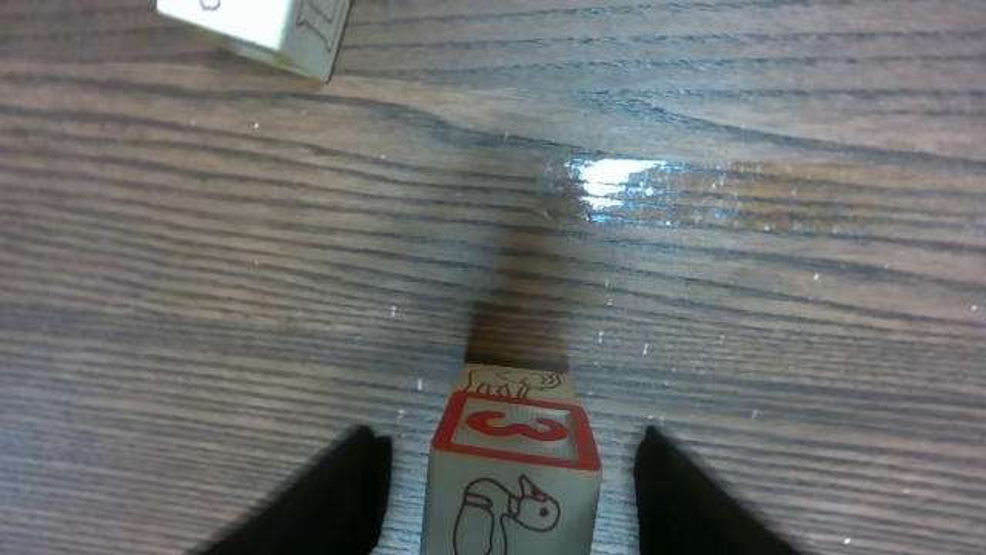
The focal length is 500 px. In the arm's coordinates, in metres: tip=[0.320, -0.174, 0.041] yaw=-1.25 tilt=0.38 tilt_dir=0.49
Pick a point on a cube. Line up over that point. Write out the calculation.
Cube: at (515, 469)
Where the gripper would land: (489, 455)
Error right in the picture ≈ 0.005 m
Error up in the picture ≈ 0.003 m
Picture right, in the arm's axes = (cos(yaw), sin(yaw)) = (cos(-1.25), sin(-1.25)) = (0.315, -0.949)
Picture up, in the arm's axes = (-sin(yaw), cos(yaw)) = (0.949, 0.315)
Move = error right × picture right + error up × picture up = 0.005 × (0.315, -0.949) + 0.003 × (0.949, 0.315) = (0.004, -0.004) m
Target = tip + move = (0.320, -0.174) + (0.004, -0.004) = (0.324, -0.178) m
Length of the move = √(0.004² + (-0.004)²) = 0.006 m
Lined up before moving (within 0.02 m)? 0.006 < 0.02, so yes
